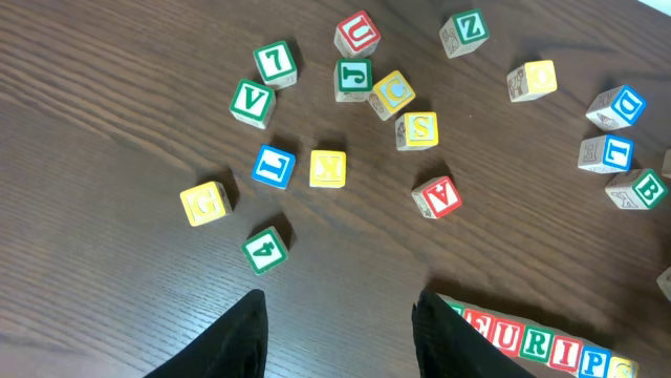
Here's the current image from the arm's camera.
The pale-yellow-topped wooden cube at pixel x=206, y=204 sideways from the fingers: how far, in m?
=> left: 0.11m
What distance along the pointing axis separates the jaws from the pale-yellow-topped wooden cube at pixel x=206, y=204, in m?
=> ~0.18m
tool tip to the pale yellow cube at pixel x=327, y=161, distance please
Measure in m.
=> ~0.21m
